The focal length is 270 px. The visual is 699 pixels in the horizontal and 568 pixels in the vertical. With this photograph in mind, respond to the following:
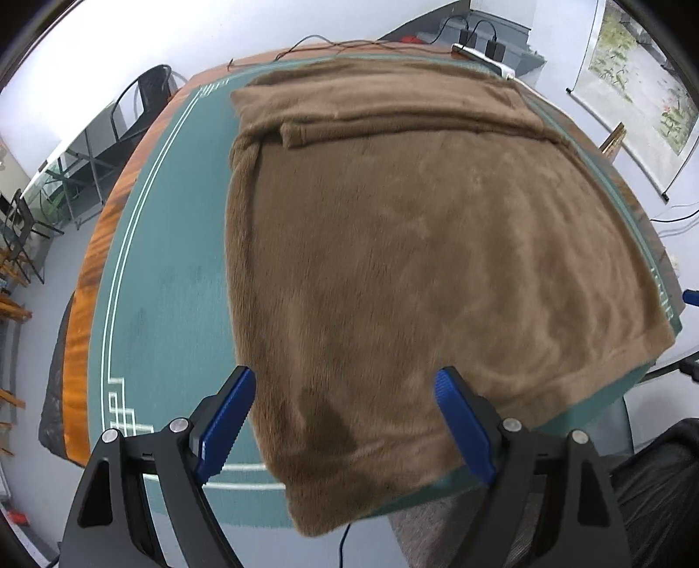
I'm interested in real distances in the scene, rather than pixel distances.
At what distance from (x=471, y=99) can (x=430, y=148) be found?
14.5 centimetres

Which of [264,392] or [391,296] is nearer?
[264,392]

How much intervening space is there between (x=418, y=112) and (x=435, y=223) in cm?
16.0

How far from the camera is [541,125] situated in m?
0.25

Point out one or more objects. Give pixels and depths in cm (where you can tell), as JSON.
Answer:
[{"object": "power strip", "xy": [481, 57]}, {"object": "brown fleece garment", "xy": [415, 245], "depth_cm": 19.0}, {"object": "green mat", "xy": [166, 280], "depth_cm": 20.0}]

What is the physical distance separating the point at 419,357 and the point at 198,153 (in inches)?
13.67

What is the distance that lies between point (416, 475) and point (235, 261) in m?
0.18

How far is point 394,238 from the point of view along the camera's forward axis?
19.2cm

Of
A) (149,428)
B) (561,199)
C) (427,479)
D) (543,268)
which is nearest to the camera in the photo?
(427,479)

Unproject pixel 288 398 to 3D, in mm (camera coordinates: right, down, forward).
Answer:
(-33, 58, 147)

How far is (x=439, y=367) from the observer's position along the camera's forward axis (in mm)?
155

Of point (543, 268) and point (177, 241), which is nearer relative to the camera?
point (543, 268)

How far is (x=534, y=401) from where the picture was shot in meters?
0.14

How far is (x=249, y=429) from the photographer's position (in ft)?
0.50

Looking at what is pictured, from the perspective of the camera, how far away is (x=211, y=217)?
22.4 cm

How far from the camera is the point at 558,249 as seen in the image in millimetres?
189

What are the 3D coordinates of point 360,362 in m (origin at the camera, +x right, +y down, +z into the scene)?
(0.009, 0.038, 0.156)

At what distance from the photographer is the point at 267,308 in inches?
6.72
